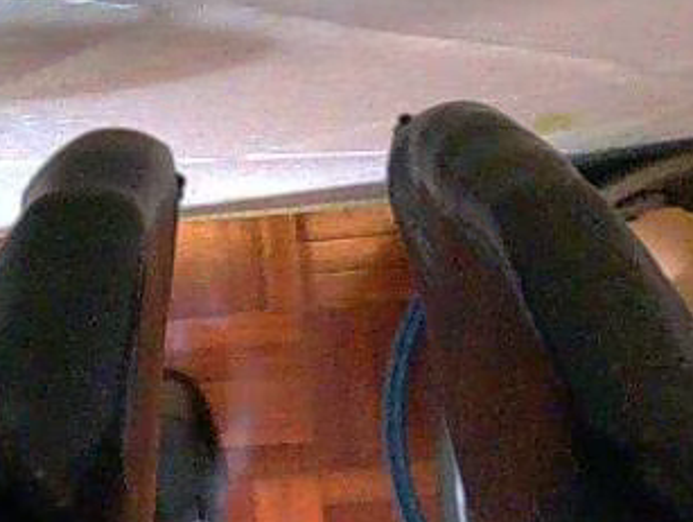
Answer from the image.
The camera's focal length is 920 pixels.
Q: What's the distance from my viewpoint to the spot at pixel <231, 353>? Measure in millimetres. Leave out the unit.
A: 689
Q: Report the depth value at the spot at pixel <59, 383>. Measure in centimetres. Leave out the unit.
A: 6.3
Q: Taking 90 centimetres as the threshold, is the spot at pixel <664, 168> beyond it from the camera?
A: nope
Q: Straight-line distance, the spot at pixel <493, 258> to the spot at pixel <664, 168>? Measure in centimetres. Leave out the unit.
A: 38.9
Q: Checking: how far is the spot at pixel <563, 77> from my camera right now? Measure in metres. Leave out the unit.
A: 0.188
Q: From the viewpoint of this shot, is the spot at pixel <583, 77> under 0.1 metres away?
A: nope
